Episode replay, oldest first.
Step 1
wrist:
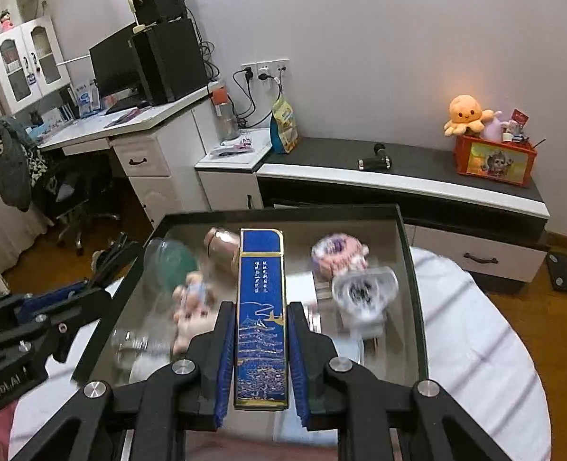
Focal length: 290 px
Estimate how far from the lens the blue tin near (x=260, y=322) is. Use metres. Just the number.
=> 0.106
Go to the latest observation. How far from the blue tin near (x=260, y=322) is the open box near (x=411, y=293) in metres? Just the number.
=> 0.166
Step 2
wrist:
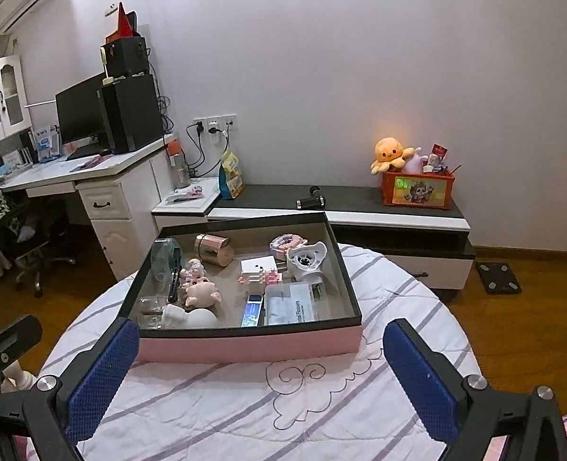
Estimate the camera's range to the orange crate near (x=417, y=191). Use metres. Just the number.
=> 1.200
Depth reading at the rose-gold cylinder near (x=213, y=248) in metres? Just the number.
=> 0.438
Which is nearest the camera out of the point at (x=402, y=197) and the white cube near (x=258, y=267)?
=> white cube near (x=258, y=267)
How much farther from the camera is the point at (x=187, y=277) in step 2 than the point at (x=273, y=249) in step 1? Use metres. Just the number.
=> 0.262
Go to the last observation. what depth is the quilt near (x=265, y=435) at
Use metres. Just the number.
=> 0.228
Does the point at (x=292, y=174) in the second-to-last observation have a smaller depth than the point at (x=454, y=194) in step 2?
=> Yes.
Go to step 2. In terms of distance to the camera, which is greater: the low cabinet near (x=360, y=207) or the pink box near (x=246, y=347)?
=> low cabinet
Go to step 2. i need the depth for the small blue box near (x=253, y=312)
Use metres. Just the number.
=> 0.349
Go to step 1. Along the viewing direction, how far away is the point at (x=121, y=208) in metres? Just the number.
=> 1.931
